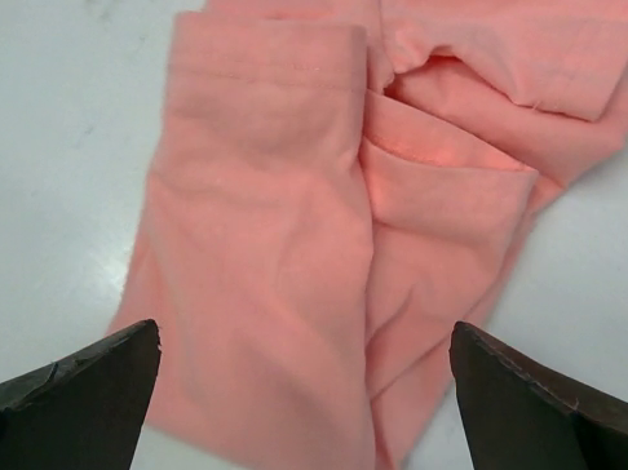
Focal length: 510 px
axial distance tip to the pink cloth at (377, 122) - 0.099 metres
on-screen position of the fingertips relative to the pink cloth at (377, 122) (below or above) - below
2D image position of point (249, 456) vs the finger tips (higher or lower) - lower
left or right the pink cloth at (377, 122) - right
